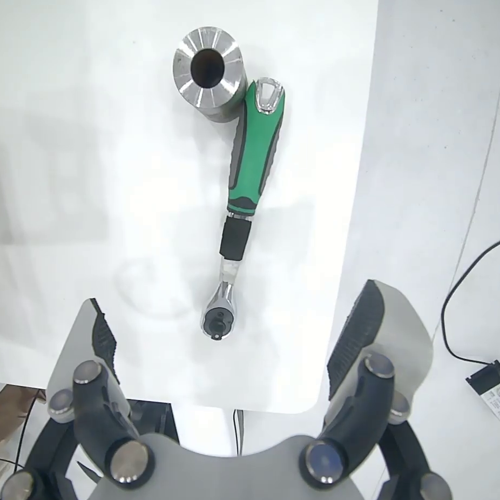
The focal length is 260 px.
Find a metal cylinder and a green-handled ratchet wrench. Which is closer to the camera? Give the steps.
Metal cylinder: pixel (211, 74), depth ≈ 14.1 cm
Green-handled ratchet wrench: pixel (248, 164), depth ≈ 18.0 cm
Depths: 14.1 < 18.0
Closer: metal cylinder
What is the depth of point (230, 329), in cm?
23.8
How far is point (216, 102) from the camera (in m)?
0.140
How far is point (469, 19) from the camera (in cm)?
52.9
